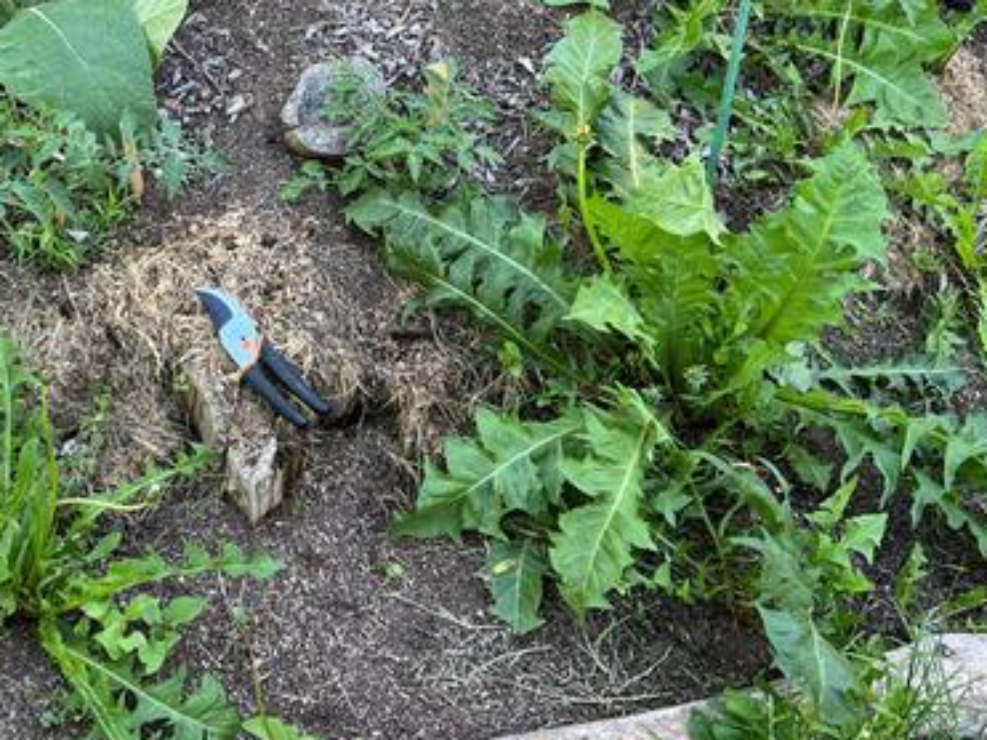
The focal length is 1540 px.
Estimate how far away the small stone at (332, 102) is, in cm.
301.2
